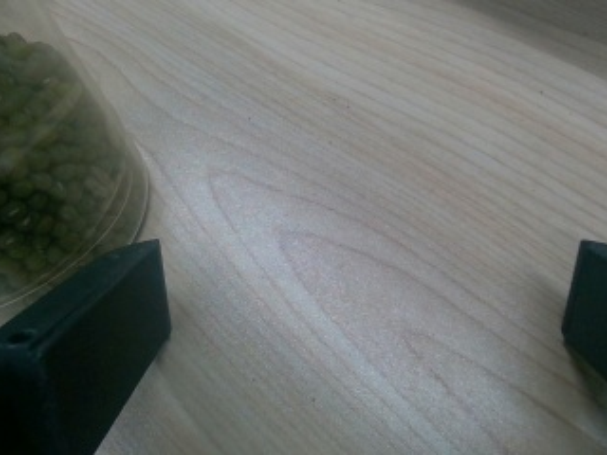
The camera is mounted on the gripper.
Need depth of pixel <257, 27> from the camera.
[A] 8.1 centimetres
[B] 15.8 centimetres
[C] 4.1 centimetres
[B] 15.8 centimetres
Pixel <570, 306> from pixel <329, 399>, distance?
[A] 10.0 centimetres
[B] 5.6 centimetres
[B] 5.6 centimetres
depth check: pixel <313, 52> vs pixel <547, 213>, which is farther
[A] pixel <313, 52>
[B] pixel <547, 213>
[A] pixel <313, 52>
